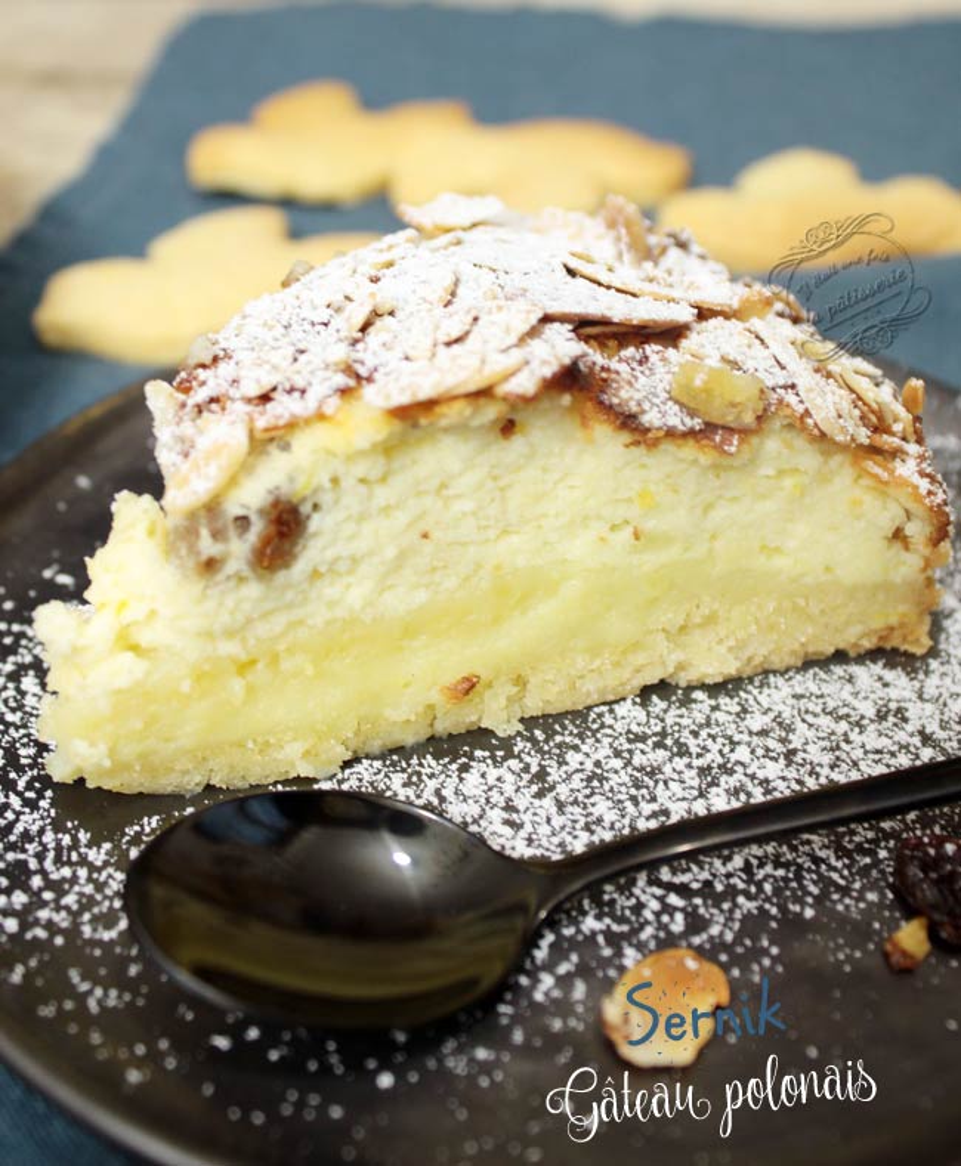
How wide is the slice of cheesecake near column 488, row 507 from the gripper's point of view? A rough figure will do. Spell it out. Six centimetres.
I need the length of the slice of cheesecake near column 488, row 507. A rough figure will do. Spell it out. Eleven centimetres.
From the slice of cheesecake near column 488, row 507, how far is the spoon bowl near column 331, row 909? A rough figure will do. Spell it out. Five centimetres.
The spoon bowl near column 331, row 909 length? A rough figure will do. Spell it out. Four centimetres.
